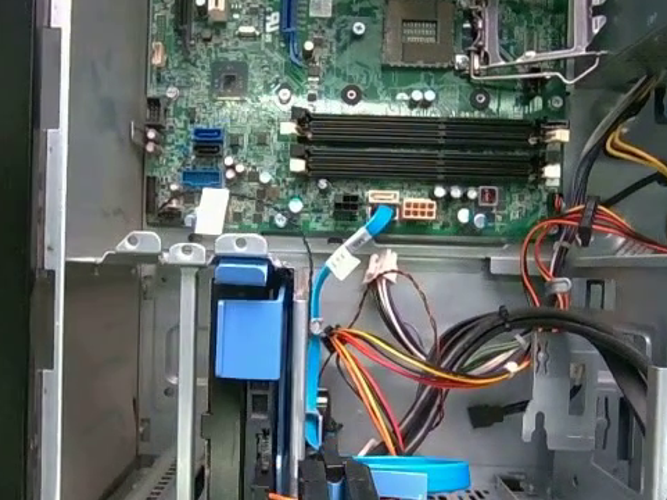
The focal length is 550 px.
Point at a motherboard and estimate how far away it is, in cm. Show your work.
Location: (319, 92)
Endpoints: (147, 86), (565, 86)
Apparent span = 565 − 147 = 418 px
Real span ≈ 24.3 cm
Depth = focal length × real span / apparent span = 550 × 24.3 / 418 = 32.0 cm
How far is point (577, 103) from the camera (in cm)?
32.6
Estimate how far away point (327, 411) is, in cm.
31.9
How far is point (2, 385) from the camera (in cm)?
16.8
